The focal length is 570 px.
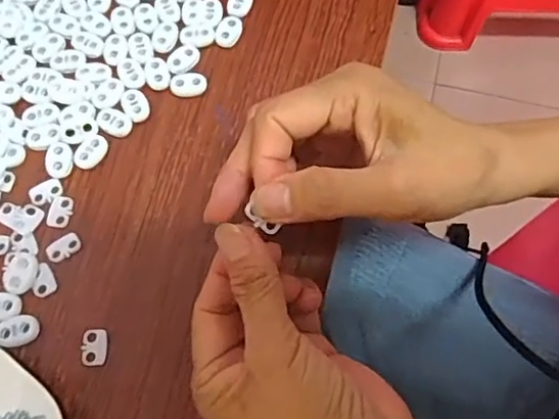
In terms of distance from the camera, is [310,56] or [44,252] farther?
[310,56]

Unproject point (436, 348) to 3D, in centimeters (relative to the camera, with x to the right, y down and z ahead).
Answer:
(11.4, 10.1, 41.5)

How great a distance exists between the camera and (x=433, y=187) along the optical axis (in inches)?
9.48

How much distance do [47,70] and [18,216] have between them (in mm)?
98

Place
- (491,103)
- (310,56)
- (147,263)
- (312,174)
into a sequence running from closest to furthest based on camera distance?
(312,174), (147,263), (310,56), (491,103)

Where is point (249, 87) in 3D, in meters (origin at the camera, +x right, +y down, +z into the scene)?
(-0.019, -0.078, 0.364)

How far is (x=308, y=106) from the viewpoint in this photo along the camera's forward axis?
248 millimetres

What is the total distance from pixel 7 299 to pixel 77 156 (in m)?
0.090

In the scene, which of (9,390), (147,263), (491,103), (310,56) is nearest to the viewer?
(9,390)

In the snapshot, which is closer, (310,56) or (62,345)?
(62,345)

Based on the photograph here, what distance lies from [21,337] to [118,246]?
0.068 meters

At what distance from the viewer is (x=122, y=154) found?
1.131ft

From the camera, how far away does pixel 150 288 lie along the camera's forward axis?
1.031 ft

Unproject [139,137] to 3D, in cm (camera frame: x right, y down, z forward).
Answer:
(-8.5, -4.4, 34.9)

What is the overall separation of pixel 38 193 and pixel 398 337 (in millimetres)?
264

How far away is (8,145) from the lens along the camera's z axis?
34.0 centimetres

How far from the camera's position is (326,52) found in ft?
1.230

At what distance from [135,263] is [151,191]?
0.045 m

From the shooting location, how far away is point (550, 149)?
0.276 meters

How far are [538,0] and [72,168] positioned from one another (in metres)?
0.819

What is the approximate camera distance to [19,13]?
0.376m

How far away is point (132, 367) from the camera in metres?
0.300

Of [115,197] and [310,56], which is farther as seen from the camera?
[310,56]
